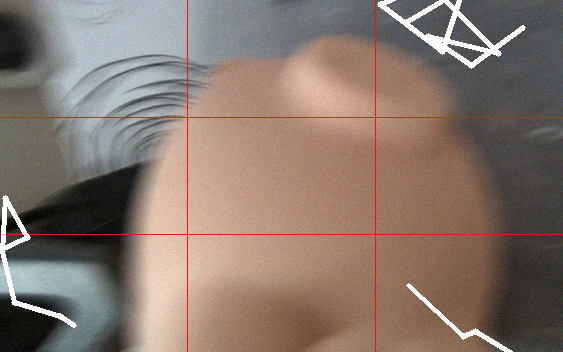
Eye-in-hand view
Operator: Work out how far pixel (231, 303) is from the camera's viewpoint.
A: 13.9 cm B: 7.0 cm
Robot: B
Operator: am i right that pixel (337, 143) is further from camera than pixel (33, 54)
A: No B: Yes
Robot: A
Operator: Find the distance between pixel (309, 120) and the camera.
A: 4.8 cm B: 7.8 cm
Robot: B
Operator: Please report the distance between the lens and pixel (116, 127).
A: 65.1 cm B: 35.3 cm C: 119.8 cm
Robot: A
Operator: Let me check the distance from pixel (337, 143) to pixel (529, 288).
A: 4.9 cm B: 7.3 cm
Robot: B
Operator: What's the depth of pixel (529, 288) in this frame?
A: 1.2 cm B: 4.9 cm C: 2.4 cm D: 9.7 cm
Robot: D
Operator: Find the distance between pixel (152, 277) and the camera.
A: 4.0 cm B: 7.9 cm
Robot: B
